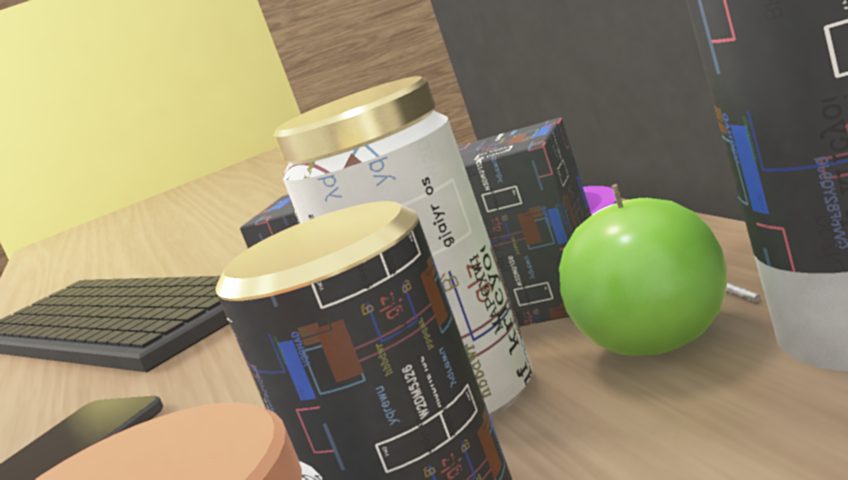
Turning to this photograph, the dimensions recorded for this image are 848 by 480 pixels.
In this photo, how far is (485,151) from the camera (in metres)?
0.499

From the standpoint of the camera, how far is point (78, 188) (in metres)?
1.547

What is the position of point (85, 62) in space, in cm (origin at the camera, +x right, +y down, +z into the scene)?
(-53.5, -28.1, 152.4)

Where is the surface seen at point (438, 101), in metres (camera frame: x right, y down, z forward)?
(0.053, -0.503, 3.503)

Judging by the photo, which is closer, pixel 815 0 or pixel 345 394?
pixel 345 394

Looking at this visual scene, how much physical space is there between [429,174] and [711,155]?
0.789m

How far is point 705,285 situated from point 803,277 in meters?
0.047

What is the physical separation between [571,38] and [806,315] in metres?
0.983

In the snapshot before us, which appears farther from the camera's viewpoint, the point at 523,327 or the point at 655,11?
the point at 655,11

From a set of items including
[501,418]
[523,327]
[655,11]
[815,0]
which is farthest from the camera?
[655,11]

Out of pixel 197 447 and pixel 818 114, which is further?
pixel 818 114

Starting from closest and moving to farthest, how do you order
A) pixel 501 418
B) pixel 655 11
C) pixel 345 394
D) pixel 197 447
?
pixel 197 447 → pixel 345 394 → pixel 501 418 → pixel 655 11

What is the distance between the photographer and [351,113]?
37.7 cm

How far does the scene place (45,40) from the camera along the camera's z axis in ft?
4.924

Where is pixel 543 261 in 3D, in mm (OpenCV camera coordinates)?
(61, 11, 489)

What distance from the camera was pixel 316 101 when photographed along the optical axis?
11.596 ft

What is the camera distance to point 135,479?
0.731ft

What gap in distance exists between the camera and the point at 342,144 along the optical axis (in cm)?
37.9

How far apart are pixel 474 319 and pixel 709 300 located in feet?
0.318

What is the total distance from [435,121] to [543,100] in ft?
3.546

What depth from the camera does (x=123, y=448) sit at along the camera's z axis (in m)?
0.244

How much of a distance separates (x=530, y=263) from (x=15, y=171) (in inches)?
48.90

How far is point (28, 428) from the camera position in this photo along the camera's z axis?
0.628 m
